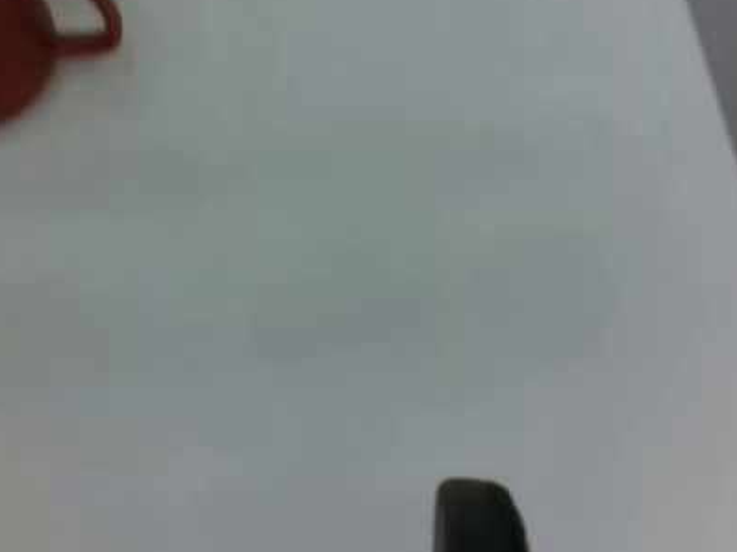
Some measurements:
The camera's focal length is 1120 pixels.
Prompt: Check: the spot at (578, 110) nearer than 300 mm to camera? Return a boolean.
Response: false

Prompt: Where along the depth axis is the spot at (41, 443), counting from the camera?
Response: 476 mm

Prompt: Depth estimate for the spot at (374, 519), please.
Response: 474 mm

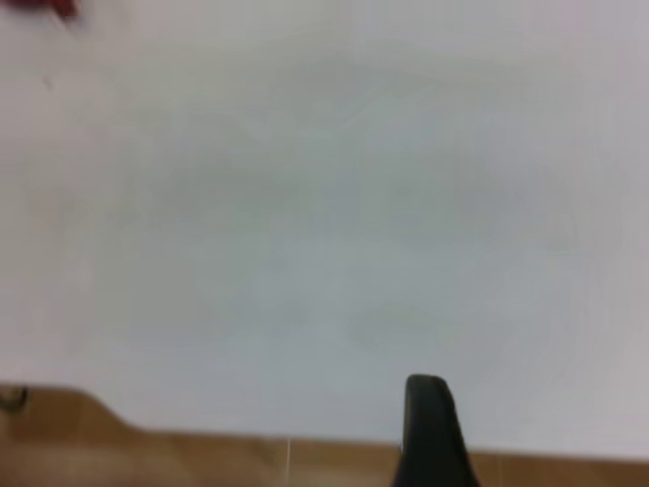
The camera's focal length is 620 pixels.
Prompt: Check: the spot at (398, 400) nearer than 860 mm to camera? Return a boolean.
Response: true

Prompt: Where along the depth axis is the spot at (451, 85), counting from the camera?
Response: 522 mm

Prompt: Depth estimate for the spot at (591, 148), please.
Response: 504 mm

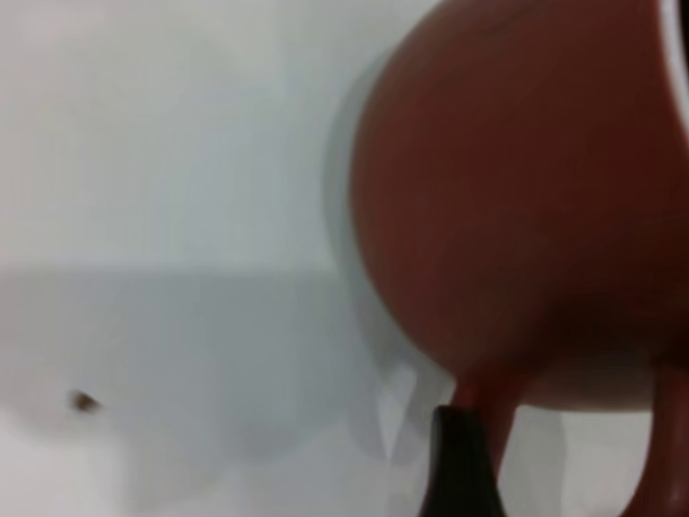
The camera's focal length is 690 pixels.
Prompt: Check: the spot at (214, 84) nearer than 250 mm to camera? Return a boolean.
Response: true

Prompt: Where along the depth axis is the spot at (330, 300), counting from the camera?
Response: 167 mm

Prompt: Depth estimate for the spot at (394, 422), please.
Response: 171 mm

